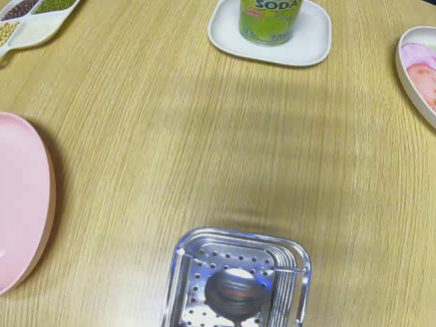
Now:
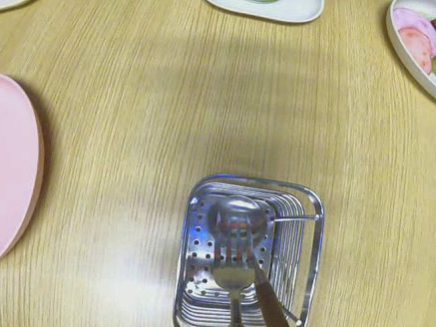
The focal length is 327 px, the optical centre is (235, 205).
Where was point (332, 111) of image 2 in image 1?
[338, 156]
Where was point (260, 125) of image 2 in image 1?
[265, 172]
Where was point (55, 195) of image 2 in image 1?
[65, 236]
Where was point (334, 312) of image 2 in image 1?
out of view
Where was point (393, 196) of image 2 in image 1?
[401, 242]
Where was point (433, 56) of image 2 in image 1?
out of view
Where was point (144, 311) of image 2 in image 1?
out of view
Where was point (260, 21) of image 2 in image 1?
[267, 65]
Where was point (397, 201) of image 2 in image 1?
[405, 247]
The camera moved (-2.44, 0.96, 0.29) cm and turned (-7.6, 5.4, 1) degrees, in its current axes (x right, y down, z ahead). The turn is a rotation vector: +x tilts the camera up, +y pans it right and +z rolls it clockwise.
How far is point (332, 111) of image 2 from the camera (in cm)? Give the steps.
In image 1: (338, 156)
Lens distortion: too large to triangulate
Depth by eye ≈ 29.7 cm
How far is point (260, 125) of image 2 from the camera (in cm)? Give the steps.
In image 1: (265, 172)
Lens distortion: too large to triangulate
Depth by eye ≈ 28.6 cm
